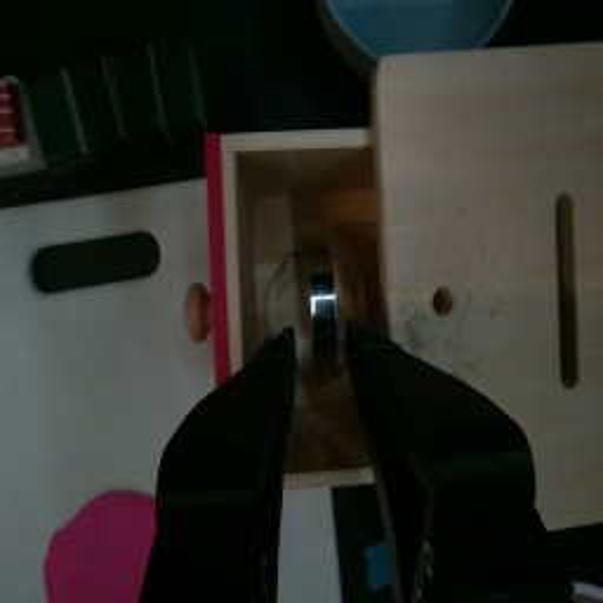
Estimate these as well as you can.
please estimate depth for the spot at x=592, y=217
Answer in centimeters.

16

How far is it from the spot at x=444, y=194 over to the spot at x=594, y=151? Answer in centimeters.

7

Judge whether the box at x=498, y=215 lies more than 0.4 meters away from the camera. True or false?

false

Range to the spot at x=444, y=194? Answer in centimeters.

16

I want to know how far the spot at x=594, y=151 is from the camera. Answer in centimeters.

16

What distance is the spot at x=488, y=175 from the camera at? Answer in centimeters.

16

